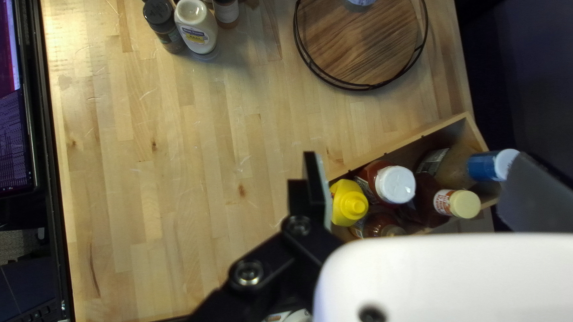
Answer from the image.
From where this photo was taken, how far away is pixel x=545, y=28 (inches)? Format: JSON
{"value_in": 26.3}

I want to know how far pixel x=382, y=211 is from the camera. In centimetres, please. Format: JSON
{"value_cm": 51.6}

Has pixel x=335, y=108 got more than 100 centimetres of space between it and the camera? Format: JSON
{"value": false}

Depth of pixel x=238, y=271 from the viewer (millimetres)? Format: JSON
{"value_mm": 103}

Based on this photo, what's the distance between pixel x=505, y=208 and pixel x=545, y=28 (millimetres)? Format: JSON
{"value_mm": 713}

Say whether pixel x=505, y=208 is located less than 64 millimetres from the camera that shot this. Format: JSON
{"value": false}

